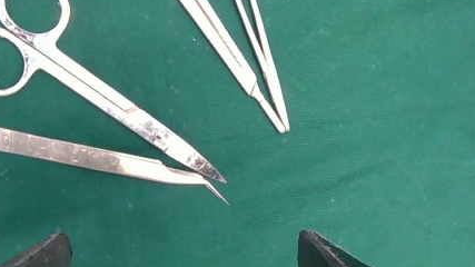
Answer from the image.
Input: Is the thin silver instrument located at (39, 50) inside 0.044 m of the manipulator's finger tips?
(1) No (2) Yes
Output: 1
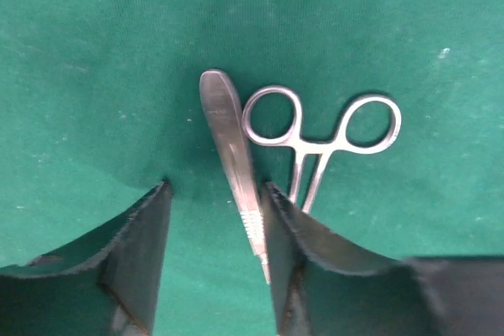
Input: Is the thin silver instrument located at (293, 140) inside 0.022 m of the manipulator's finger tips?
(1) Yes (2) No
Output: 2
